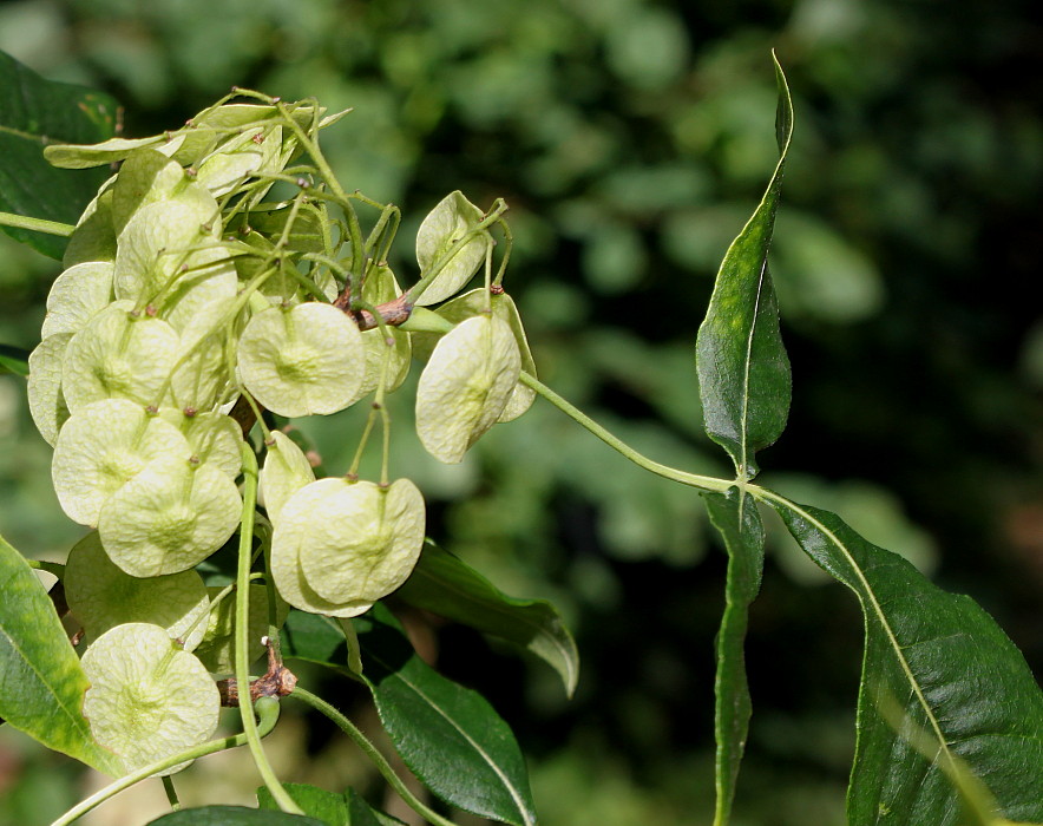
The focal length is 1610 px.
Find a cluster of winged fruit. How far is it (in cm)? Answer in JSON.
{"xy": [222, 352], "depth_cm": 24.4}
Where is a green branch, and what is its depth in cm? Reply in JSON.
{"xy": [246, 636], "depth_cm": 23.3}
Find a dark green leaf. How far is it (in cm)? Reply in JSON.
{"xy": [748, 330], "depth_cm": 28.3}
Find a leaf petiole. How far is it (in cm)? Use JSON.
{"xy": [624, 446], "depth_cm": 26.6}
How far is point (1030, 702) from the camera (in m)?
0.265
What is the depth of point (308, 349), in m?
0.242
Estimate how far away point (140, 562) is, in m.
0.240
